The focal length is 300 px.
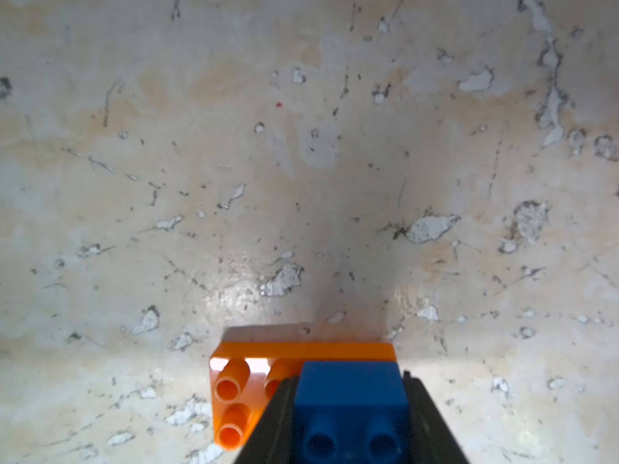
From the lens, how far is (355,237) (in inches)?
3.98

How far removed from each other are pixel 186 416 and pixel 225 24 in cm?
12.9

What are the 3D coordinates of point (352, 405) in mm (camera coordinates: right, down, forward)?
(11, 41, 76)

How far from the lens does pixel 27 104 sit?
0.095 metres

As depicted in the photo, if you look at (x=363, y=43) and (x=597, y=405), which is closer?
(x=363, y=43)

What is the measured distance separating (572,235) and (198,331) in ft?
0.452

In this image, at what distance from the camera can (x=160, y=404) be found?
0.121m

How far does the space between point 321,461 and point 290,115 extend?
0.088 m

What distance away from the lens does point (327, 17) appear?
0.085m

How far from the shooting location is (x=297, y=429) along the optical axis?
0.259ft

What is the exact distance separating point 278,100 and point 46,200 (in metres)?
0.079

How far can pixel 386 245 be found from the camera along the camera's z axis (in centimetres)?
10.1

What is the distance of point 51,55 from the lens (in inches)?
3.60

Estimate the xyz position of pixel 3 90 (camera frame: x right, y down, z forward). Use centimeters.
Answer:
(-8.7, -3.8, 9.4)

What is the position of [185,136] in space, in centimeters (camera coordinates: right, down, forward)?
(-3.7, -2.7, 9.5)

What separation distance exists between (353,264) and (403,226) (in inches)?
0.83

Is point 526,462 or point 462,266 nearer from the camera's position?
point 462,266

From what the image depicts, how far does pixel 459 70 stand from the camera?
86 mm

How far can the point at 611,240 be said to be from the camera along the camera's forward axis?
0.097 m

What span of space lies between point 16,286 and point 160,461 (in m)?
0.080

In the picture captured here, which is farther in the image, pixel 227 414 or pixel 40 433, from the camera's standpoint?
pixel 40 433
